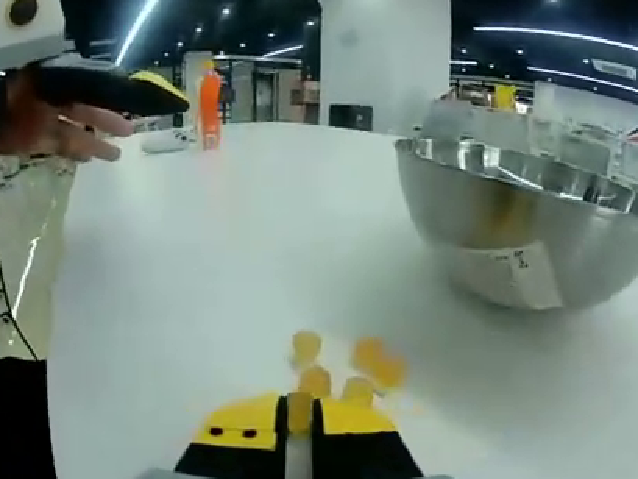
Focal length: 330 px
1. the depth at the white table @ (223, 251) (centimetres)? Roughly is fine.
25
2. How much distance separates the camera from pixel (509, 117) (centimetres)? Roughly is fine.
189
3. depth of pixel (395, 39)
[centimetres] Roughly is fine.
261
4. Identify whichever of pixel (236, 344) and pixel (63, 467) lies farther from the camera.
pixel (236, 344)
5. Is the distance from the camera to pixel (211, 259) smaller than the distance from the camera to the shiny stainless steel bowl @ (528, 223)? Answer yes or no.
no
